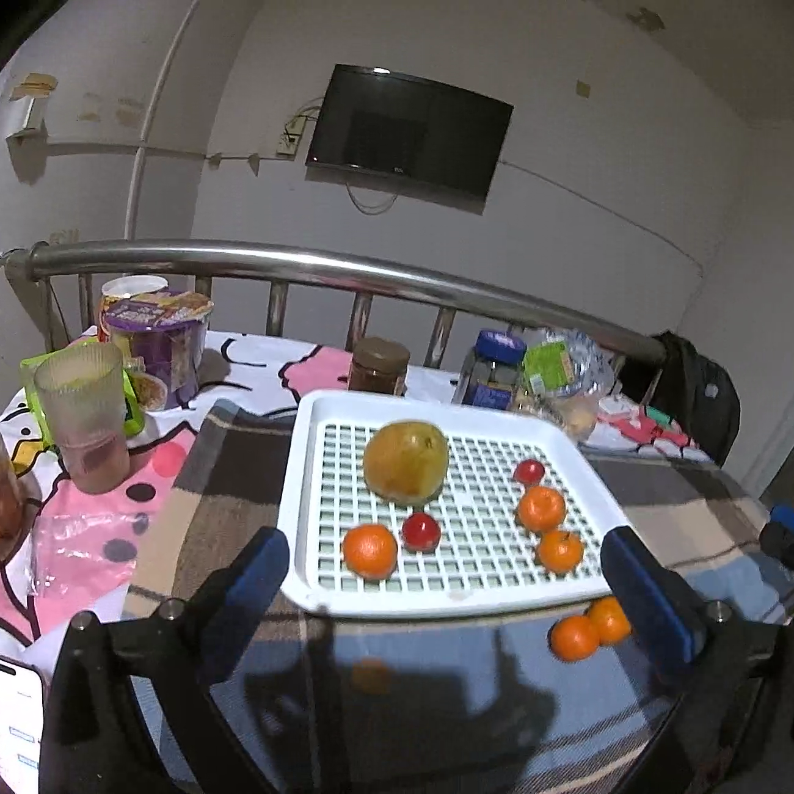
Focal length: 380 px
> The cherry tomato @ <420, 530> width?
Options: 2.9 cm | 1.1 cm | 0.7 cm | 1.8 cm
2.9 cm
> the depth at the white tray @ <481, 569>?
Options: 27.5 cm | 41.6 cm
27.5 cm
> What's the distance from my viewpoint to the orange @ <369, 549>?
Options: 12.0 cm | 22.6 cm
22.6 cm
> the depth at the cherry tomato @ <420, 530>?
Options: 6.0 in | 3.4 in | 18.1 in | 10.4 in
10.4 in
